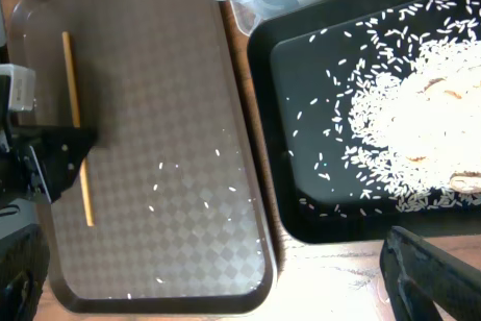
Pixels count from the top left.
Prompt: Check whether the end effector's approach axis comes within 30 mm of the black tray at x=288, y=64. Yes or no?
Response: No

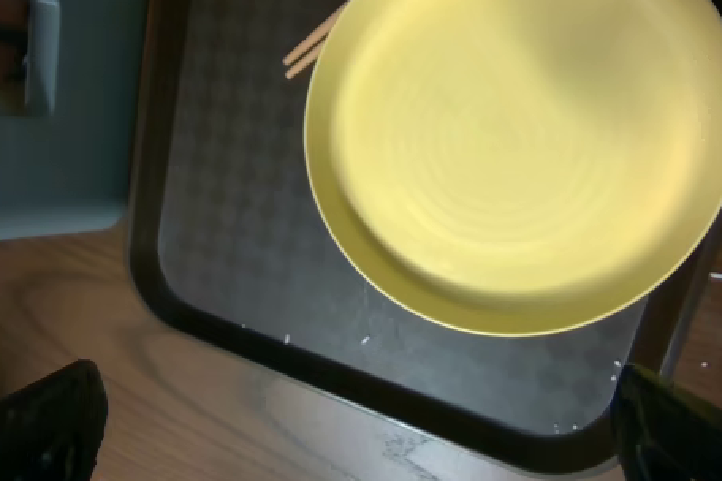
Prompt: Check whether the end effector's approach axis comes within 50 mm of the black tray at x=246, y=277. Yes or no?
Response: No

